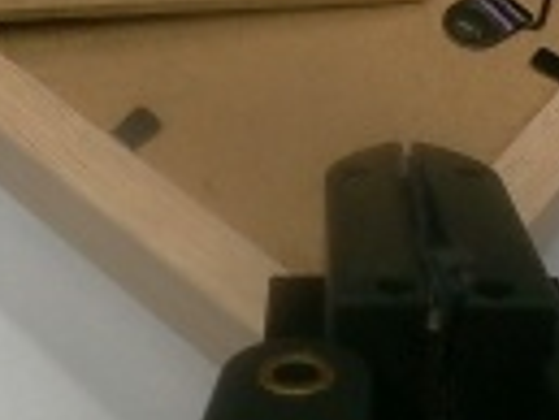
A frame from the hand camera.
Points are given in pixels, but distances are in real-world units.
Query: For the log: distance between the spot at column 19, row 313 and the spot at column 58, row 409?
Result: roughly 1.7 cm
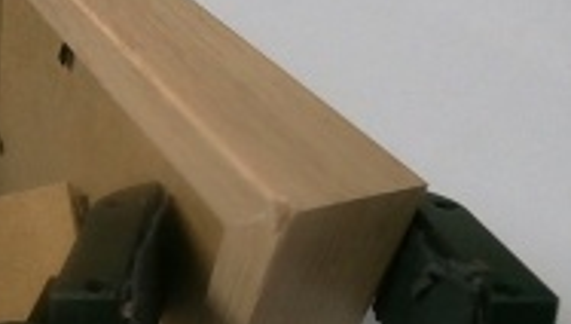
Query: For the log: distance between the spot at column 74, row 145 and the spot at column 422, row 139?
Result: roughly 13.5 cm
